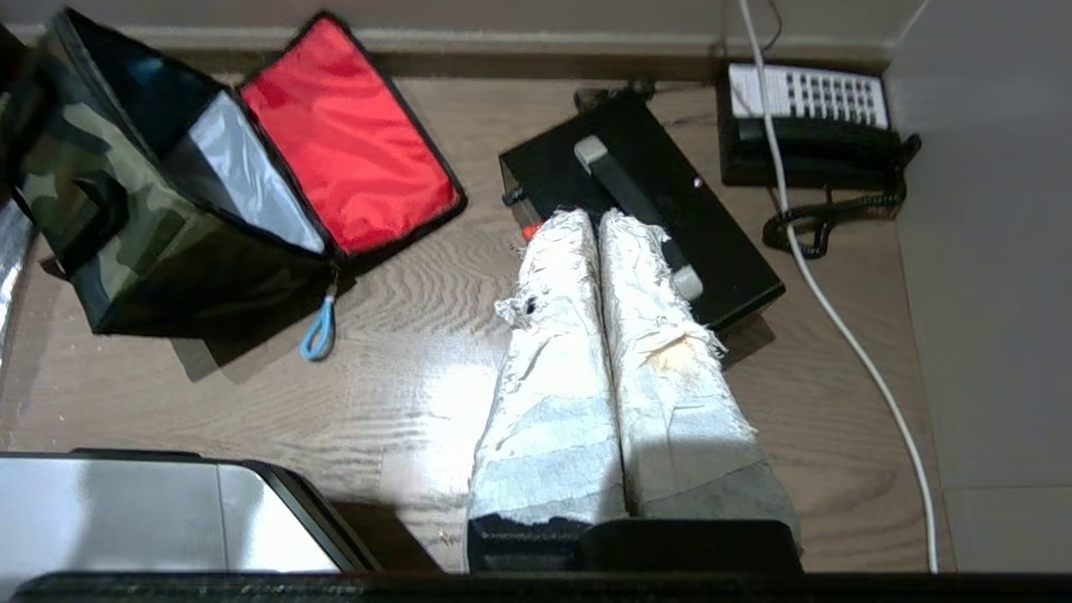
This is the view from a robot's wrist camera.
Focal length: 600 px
**Looking at the bag at pixel [159, 197], how wide is it?
Options: 315.0 cm | 71.3 cm | 33.9 cm | 149.8 cm**
33.9 cm

**What is the depth value of the bag at pixel [159, 197]?
Options: 52.5 cm | 14.9 cm | 28.0 cm**
52.5 cm

